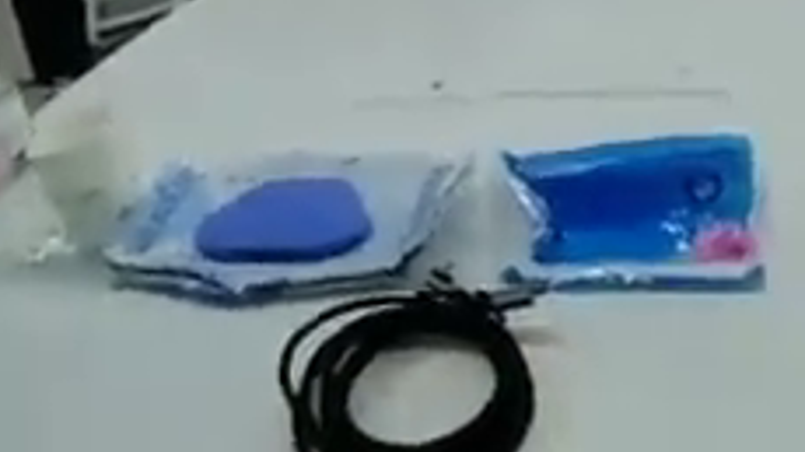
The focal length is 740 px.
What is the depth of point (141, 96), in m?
0.69
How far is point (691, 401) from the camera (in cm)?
29.3
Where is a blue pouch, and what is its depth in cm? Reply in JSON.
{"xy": [652, 208], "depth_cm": 36.9}
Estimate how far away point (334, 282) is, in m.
0.38
